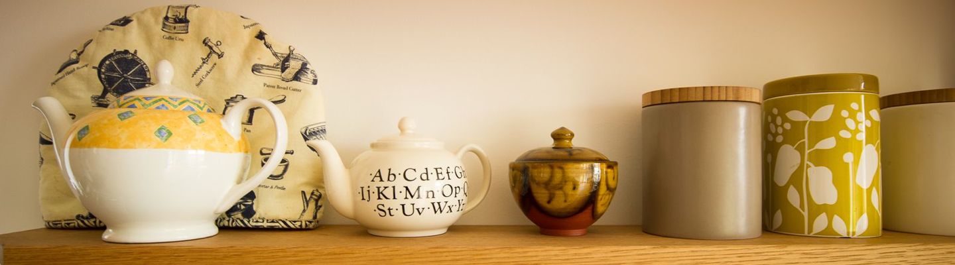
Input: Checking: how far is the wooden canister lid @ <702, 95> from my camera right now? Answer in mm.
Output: 528 millimeters
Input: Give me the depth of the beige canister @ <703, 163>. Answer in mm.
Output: 528 millimeters
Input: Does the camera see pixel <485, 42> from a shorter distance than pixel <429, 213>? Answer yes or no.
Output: no
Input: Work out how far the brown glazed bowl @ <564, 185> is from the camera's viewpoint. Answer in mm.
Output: 529 millimeters
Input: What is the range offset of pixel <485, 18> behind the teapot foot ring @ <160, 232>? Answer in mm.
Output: 162 millimeters
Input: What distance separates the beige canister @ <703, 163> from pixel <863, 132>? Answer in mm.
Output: 154 millimeters
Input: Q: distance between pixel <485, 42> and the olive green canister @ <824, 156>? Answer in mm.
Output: 353 millimeters
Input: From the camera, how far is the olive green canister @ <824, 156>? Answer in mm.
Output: 541 millimeters
